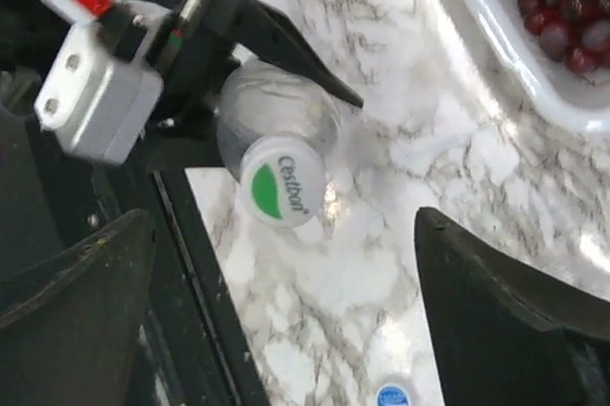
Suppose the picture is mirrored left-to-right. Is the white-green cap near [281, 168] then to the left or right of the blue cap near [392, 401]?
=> right
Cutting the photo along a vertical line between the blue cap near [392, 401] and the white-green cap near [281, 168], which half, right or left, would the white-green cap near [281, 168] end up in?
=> left
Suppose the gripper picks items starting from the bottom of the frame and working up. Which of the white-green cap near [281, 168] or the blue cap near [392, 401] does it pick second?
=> the white-green cap
